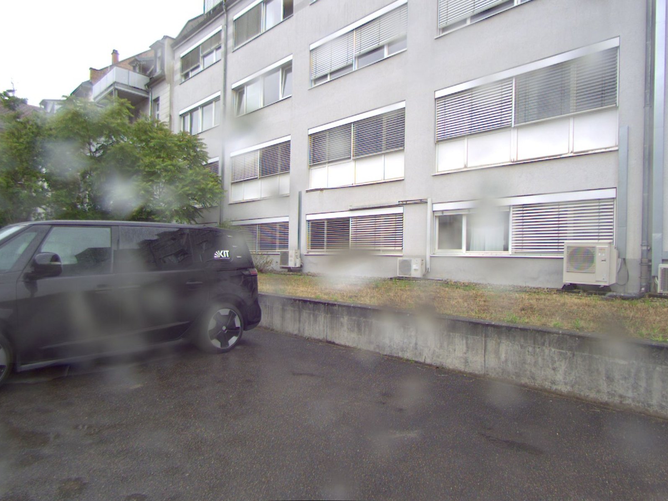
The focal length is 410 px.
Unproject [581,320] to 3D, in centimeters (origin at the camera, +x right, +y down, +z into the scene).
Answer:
(294, 80, 500)

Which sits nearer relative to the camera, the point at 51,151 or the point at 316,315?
the point at 316,315

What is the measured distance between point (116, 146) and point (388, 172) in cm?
1026

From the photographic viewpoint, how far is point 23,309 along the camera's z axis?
428 centimetres

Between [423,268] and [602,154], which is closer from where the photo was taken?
[602,154]

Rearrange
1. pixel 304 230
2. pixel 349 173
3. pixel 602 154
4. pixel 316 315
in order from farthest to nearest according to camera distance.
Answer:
1. pixel 304 230
2. pixel 349 173
3. pixel 602 154
4. pixel 316 315

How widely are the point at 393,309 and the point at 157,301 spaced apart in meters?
3.30

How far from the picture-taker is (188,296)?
5767 mm

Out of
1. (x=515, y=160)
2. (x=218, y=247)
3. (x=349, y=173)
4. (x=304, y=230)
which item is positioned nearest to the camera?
(x=218, y=247)

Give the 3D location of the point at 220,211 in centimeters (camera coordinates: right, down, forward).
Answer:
(-536, -174, 1911)

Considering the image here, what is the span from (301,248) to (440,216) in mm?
5223

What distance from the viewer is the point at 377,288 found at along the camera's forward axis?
865 cm

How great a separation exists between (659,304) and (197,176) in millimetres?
14592

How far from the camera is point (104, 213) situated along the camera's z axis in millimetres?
16612

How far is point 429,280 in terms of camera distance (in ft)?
34.9

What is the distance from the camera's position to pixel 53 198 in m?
14.8

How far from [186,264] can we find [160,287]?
0.47 metres

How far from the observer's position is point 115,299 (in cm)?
505

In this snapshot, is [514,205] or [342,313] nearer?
[342,313]

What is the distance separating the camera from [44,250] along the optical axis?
4540 mm

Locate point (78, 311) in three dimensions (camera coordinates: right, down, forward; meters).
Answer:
(-3.00, 0.69, 4.71)

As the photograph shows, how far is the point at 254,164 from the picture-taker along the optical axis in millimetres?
17728

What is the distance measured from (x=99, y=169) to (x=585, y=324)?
53.1 ft
